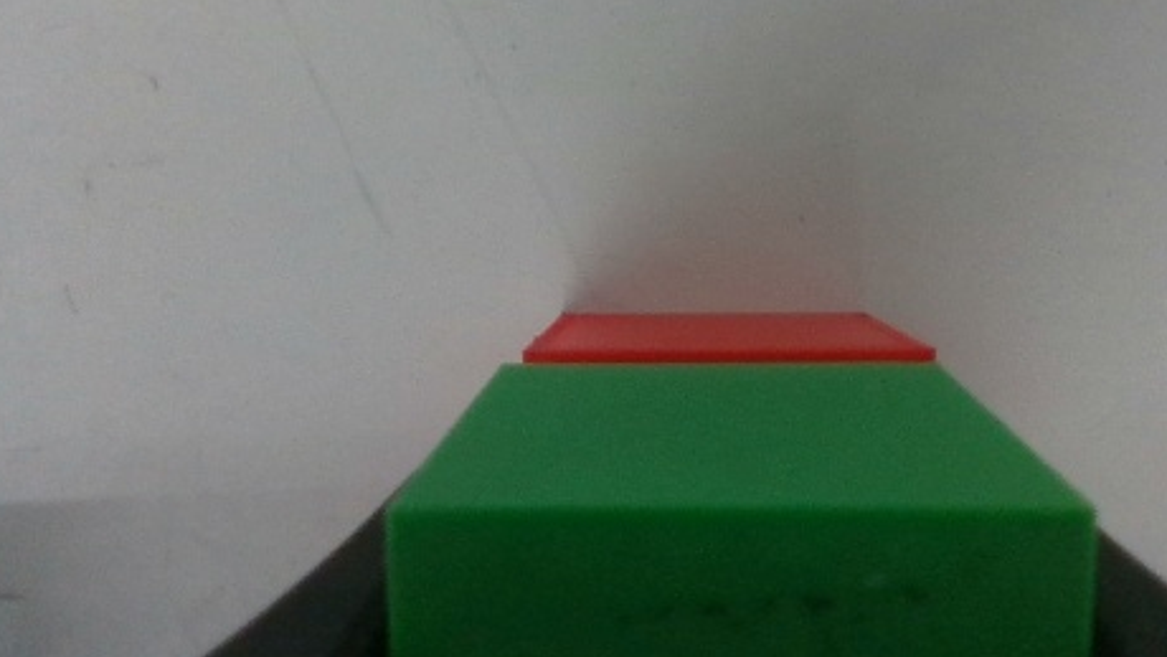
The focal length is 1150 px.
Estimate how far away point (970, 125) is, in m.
0.183
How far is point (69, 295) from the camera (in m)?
0.185
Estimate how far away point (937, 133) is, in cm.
18.3
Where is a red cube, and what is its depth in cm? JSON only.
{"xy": [726, 341], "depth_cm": 16.9}
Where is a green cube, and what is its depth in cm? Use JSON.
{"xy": [747, 536], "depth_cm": 9.1}
